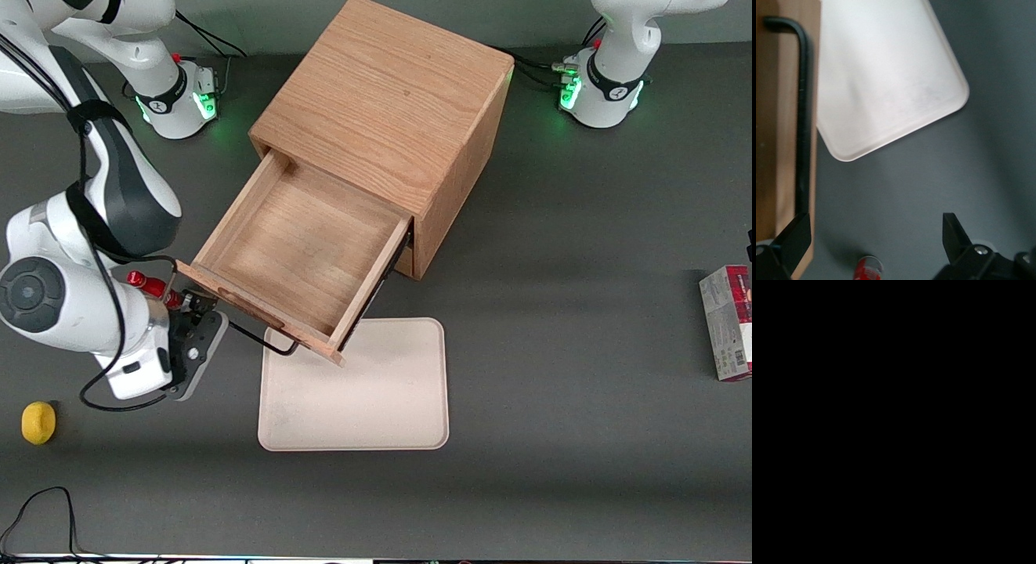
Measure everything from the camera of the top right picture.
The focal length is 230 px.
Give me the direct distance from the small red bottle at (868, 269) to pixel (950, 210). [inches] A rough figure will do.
A straight line from the small red bottle at (868, 269) to pixel (950, 210) would be 7 in long.
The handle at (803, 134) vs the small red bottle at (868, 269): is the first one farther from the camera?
nope
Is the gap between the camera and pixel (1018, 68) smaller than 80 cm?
yep
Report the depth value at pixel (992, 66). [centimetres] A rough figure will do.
Measured from the camera, pixel (992, 66) is 39 cm away.
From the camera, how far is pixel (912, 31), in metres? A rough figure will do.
The camera is separated from pixel (912, 31) by 0.39 m.
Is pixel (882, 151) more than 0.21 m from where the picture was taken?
yep
